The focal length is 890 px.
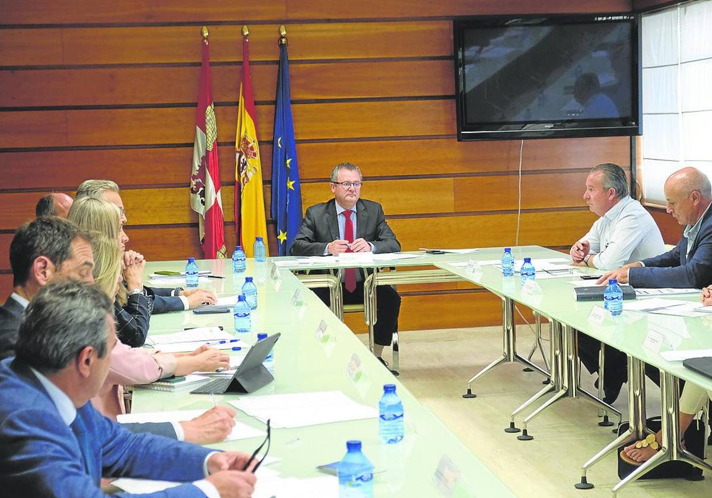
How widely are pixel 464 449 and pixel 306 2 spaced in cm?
568

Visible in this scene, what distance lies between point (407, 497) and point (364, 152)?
5.72 metres

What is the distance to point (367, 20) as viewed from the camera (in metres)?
7.36

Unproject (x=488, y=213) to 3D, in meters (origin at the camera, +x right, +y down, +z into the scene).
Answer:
(1.12, -0.31, 7.62)

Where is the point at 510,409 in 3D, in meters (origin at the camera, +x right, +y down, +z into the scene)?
(0.90, 0.94, 5.23)

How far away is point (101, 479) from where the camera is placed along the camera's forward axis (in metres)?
2.10

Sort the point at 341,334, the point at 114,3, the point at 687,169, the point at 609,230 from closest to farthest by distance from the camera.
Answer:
the point at 341,334
the point at 687,169
the point at 609,230
the point at 114,3

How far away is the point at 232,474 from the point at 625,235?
4.03m

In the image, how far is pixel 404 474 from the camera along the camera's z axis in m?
2.02

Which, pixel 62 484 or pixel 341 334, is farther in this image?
pixel 341 334

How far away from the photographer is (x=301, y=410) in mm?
2559

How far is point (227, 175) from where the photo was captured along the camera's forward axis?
24.1 feet

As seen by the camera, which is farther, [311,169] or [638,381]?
[311,169]

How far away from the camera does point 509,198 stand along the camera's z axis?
25.0ft

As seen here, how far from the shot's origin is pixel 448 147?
752cm

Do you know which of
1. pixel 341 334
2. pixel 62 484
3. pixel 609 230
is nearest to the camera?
pixel 62 484

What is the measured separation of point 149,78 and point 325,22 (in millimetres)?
1490

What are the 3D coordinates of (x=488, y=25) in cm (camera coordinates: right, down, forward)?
(106, -179, 717)

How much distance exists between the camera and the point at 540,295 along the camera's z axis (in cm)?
445

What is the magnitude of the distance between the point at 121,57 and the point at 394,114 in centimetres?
225

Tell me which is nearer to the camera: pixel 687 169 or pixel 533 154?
pixel 687 169

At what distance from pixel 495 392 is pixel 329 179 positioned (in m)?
2.66

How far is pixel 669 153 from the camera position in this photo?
721 centimetres
